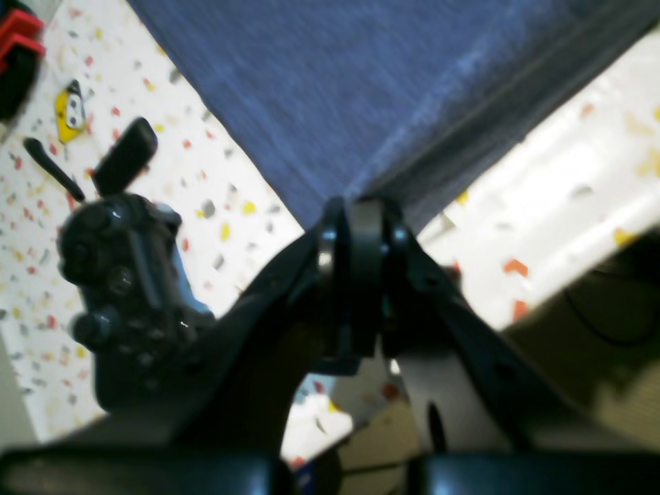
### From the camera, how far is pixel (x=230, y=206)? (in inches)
10.3 in

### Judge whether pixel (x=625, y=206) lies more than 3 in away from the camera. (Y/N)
Y

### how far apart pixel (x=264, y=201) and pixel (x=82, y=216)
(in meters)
0.127 m

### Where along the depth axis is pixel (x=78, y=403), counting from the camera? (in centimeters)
34.9 cm

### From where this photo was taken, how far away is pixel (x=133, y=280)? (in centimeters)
24.3 cm

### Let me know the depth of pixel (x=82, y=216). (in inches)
10.5 in

